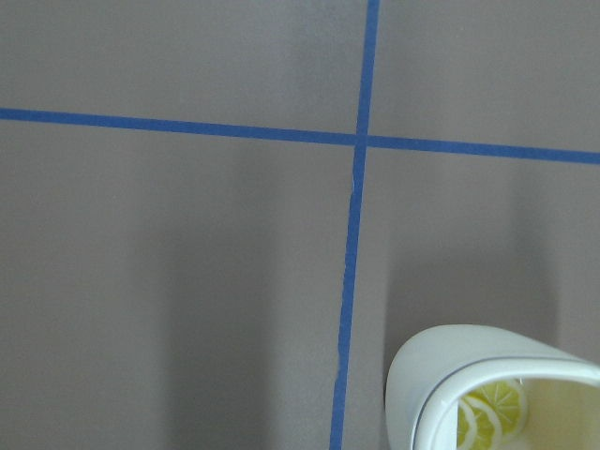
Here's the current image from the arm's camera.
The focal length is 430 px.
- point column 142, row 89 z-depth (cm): 38.1
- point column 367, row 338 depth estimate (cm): 36.9
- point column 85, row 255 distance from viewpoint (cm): 37.8
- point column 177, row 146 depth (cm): 37.9
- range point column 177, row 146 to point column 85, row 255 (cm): 12.4
